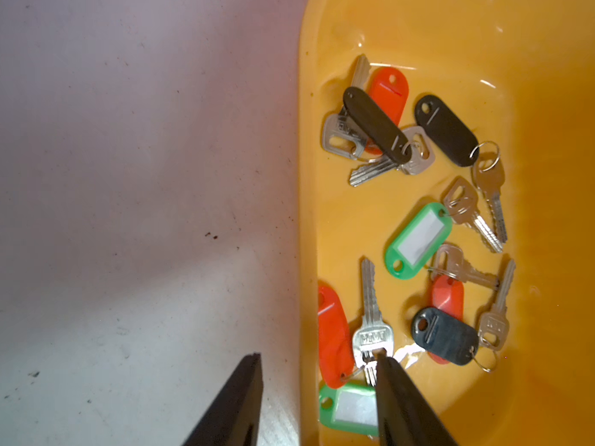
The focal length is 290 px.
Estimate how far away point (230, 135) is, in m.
0.15
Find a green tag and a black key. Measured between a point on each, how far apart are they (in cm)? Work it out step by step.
Green tag: pixel (419, 240), depth ~ 16.6 cm
Black key: pixel (445, 128), depth ~ 17.1 cm
Offset across the image ~ 6.4 cm
Depth offset = 17.1 - 16.6 = 0.5 cm
Distance = sqrt(offset across the image**2 + depth offset**2) = sqrt(6.4**2 + 0.5**2) = 6.4 cm
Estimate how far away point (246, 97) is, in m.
0.15
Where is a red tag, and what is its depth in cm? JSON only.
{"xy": [336, 362], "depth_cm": 15.1}
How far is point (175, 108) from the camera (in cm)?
13.9
